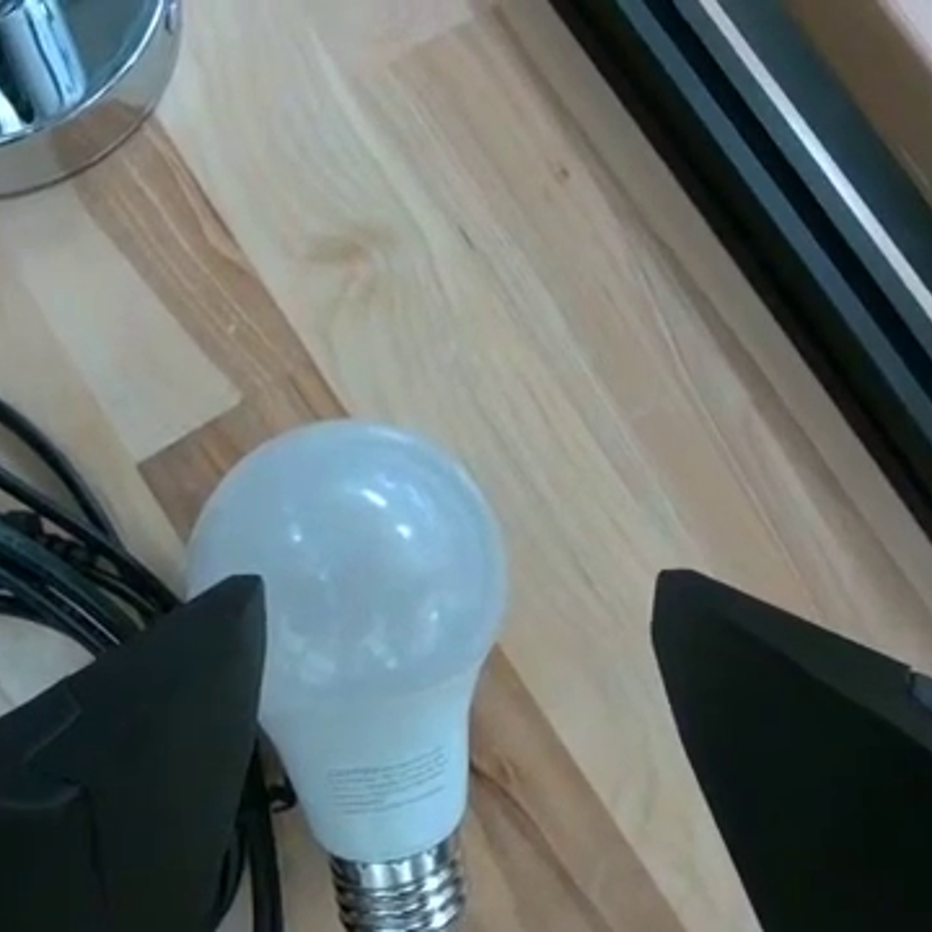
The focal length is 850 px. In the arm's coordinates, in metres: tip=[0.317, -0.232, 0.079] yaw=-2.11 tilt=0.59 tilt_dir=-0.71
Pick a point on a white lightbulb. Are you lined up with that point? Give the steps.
White lightbulb: at (348, 617)
Spot straight below the gripper: (446, 614)
Error right in the image ≈ -0.016 m
Error up in the image ≈ 0.000 m
Image right, in the arm's axes = (cos(yaw), sin(yaw)) = (cos(-2.11), sin(-2.11)) = (-0.513, -0.858)
Image up, in the arm's axes = (-sin(yaw), cos(yaw)) = (0.858, -0.513)
Move = error right * image right + error up * image up = -0.016 * (-0.513, -0.858) + 0.000 * (0.858, -0.513) = (0.008, 0.014) m
Target = tip + move = (0.317, -0.232) + (0.008, 0.014) = (0.325, -0.218) m
Length of the move = sqrt(0.008^2 + 0.014^2) = 0.016 m
Lined up (within 0.02 m)? 0.016 < 0.02, so yes
